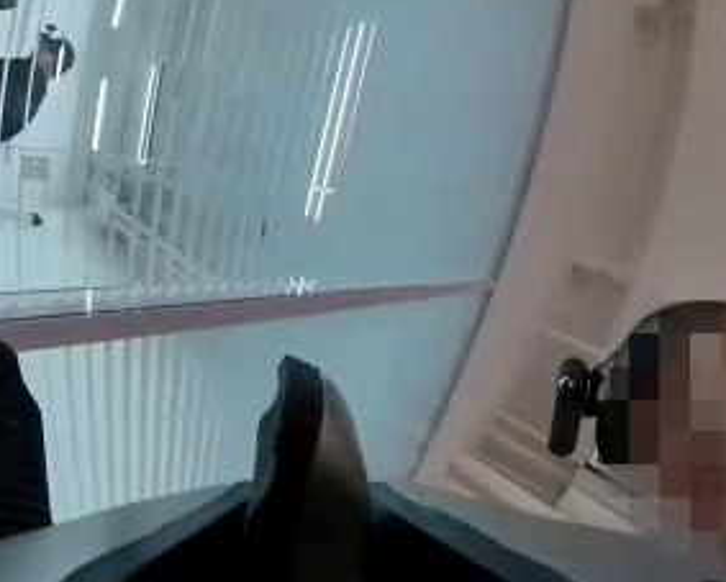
how far is the surface at (319, 139) from the surface at (280, 19) in real life
(in meters) Return JSON. Answer: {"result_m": 0.157}
Distance of the surface at (658, 226) from the lens? (in meters) Return JSON. Answer: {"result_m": 1.706}
If I drew a straight line from the surface at (14, 37) to the surface at (321, 257), how long would it be? (in meters) Return JSON. Answer: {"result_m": 0.456}
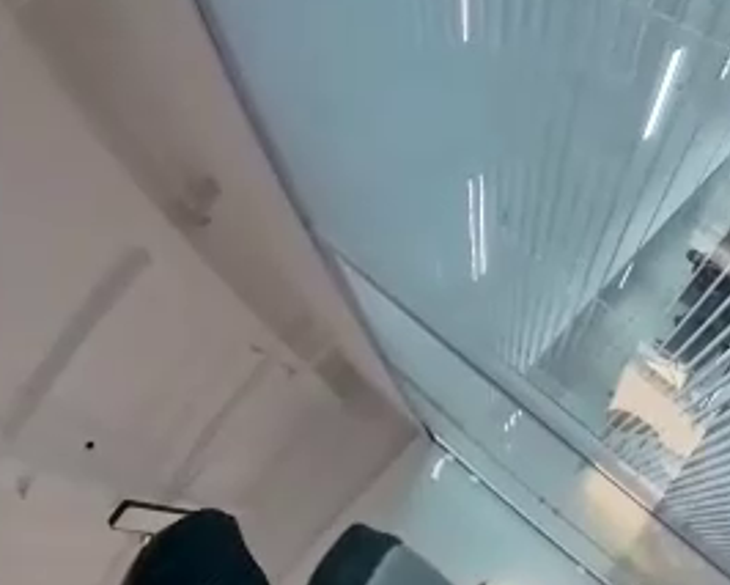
how far is the surface at (264, 396) from the surface at (160, 284) in real life
(in meters) Return JSON. Answer: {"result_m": 1.580}
Distance of the surface at (434, 545) from the lens? (in meters) Return JSON. Answer: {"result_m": 3.538}
If I drew a straight line from the surface at (525, 34) to the surface at (305, 355), how long would it be? (in meters) Return JSON. Answer: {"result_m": 3.686}
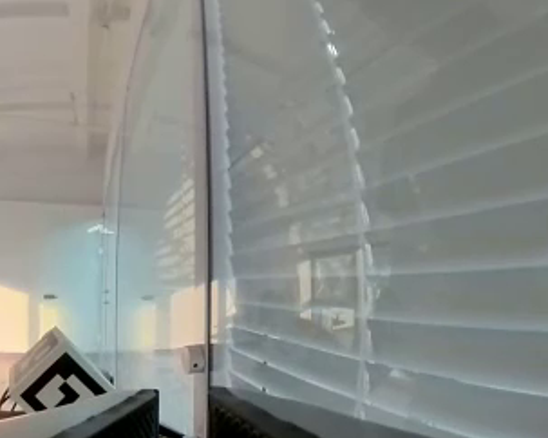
how far is the surface at (346, 285) from the surface at (67, 196) in real life
(in meters) Return JSON. Answer: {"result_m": 4.688}
Distance of the surface at (80, 210) from the lens? (in meters) Return JSON. Answer: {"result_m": 3.609}
If I drew a straight line from the surface at (344, 388) to the surface at (26, 104), how long would it be? (in meters) Return JSON. Answer: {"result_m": 4.071}
